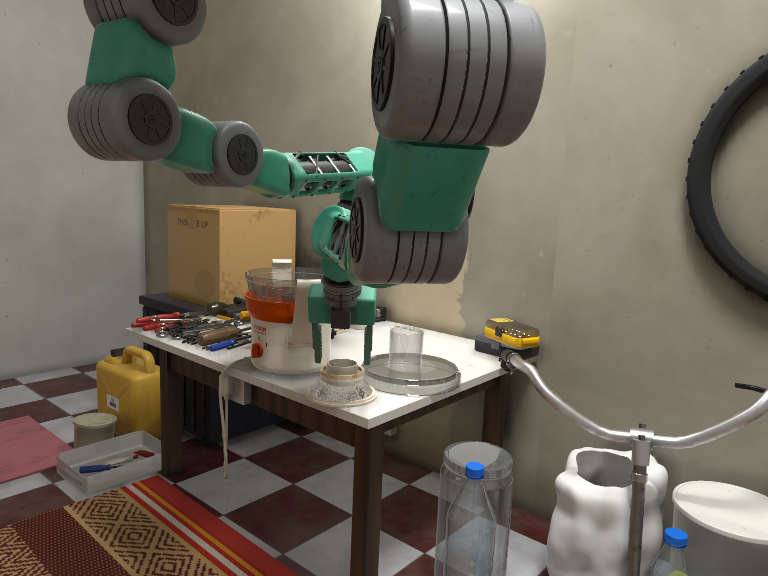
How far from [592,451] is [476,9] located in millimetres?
1108

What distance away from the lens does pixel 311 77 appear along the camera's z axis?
1.82 m

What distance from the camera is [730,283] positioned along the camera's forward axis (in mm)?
1152

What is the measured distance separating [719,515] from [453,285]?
773 mm

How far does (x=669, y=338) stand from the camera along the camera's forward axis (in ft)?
4.03

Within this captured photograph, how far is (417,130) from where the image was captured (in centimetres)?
41.7

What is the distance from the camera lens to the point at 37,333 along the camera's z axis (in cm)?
231.4

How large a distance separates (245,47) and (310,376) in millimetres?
1358

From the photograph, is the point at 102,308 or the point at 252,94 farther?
the point at 102,308

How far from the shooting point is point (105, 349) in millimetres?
2528

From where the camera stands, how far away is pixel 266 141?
1.99 metres

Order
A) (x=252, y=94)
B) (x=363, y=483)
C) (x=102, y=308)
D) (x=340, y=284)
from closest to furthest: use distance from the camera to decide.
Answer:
1. (x=340, y=284)
2. (x=363, y=483)
3. (x=252, y=94)
4. (x=102, y=308)

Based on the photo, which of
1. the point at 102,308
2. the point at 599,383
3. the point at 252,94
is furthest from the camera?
the point at 102,308

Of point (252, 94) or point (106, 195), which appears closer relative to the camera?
point (252, 94)

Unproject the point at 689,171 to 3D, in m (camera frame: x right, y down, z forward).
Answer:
(0.594, -0.226, 1.143)

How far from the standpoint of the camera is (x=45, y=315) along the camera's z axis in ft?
7.64

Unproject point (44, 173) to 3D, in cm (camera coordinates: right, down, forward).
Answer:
(-130.2, -43.9, 225.6)

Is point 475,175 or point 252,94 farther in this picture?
point 252,94

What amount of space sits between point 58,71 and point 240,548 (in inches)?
76.43

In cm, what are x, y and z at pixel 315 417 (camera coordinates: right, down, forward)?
(-13.5, 25.6, 116.1)

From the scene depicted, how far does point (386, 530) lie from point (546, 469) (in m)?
0.41

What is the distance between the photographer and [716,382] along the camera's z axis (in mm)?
1184

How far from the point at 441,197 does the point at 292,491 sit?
3.996 ft
